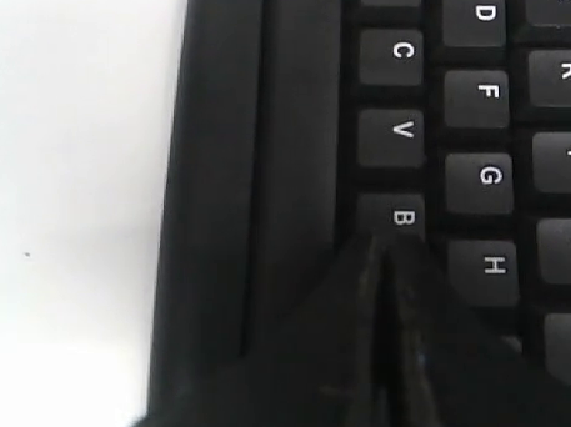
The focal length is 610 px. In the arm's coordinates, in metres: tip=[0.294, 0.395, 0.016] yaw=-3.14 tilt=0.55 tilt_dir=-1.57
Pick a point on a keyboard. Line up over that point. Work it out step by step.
Keyboard: at (506, 64)
Spot straight below the gripper: (382, 309)
Gap right in the picture ~ 0.028 m
Gap up in the picture ~ 0.055 m
Picture right, in the arm's axes = (cos(yaw), sin(yaw)) = (cos(-3.14), sin(-3.14)) = (-1.000, -0.002)
Picture up, in the arm's axes = (-sin(yaw), cos(yaw)) = (0.002, -1.000)
Move = gap right * picture right + gap up * picture up = 0.028 * (-1.000, -0.002) + 0.055 * (0.002, -1.000) = (-0.028, -0.055) m
Target = tip + move = (0.294, 0.395) + (-0.028, -0.055) = (0.266, 0.340) m
Distance to move = sqrt((-0.028)**2 + (-0.055)**2) = 0.062 m
Lined up already (within 0.02 m)? 0.062 >= 0.02, so no
